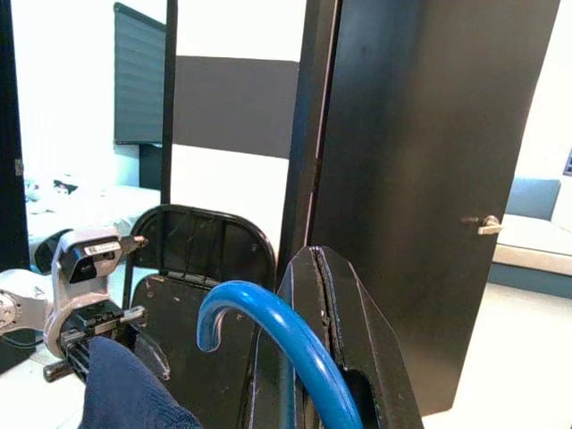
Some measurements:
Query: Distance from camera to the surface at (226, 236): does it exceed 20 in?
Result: yes
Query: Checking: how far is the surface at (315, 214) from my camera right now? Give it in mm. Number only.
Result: 956
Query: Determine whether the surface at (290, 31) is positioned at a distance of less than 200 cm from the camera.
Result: yes
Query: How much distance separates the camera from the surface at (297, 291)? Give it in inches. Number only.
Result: 3.2
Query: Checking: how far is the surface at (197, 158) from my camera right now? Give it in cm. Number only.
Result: 100.3
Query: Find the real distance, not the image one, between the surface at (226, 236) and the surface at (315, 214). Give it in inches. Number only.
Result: 9.4
